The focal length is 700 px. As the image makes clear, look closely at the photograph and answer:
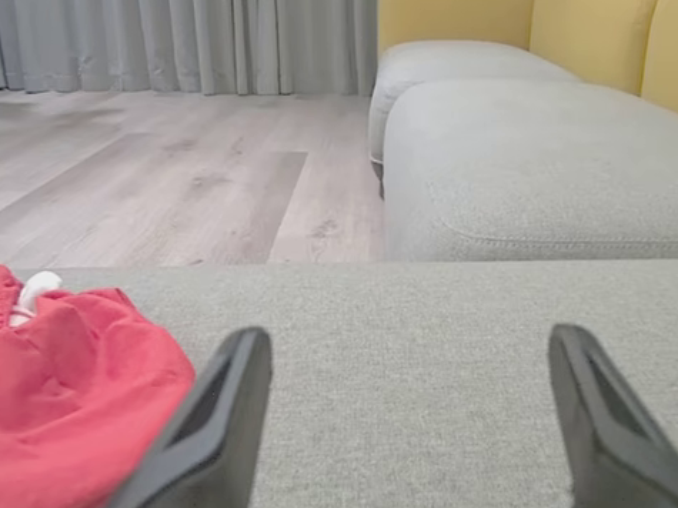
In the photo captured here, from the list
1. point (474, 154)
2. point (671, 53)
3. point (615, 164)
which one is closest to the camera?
point (615, 164)

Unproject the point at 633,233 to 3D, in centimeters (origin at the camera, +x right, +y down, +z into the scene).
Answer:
(29.9, -2.1, 68.6)

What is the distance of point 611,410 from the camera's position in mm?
85

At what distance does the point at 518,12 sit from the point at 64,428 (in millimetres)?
2777

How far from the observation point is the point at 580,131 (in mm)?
990

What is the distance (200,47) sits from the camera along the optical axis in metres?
3.733

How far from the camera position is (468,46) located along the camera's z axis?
2.510m

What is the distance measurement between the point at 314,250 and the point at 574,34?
118.5cm

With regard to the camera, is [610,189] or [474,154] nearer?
[610,189]

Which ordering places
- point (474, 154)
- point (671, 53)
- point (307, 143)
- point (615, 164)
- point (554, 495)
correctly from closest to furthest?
point (554, 495) → point (615, 164) → point (474, 154) → point (671, 53) → point (307, 143)

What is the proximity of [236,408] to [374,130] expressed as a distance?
6.046ft

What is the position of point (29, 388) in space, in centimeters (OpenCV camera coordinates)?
(-12.7, 5.6, 29.7)

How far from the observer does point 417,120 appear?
4.157 feet

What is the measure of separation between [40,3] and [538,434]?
156.82 inches

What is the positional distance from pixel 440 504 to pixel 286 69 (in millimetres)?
3680

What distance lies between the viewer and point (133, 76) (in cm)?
380.7

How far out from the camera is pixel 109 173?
2229mm

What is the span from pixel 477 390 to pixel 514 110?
2.979 feet

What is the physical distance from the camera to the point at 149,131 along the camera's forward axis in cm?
282.2

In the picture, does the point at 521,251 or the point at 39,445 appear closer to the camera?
the point at 39,445

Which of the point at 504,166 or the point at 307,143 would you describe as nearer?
the point at 504,166

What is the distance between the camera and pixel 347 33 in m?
3.696

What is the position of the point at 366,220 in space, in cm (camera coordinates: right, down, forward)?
(7.4, -8.4, 178.8)
